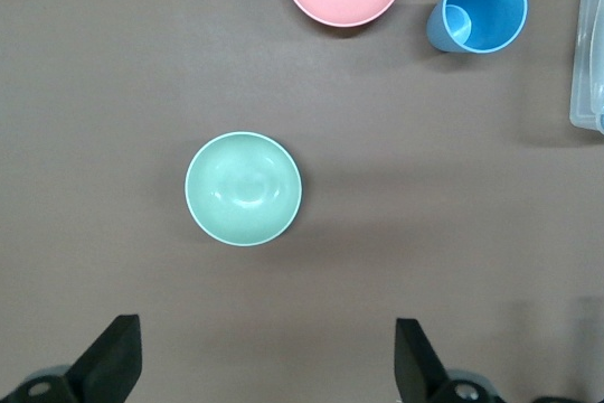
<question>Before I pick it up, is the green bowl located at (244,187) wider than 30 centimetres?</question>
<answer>No</answer>
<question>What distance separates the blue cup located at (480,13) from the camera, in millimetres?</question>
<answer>The blue cup located at (480,13) sits about 489 millimetres away.</answer>
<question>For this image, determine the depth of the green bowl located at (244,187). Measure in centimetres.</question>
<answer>54.7 centimetres.</answer>
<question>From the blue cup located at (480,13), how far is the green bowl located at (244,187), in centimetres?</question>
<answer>I get 34.5 centimetres.</answer>
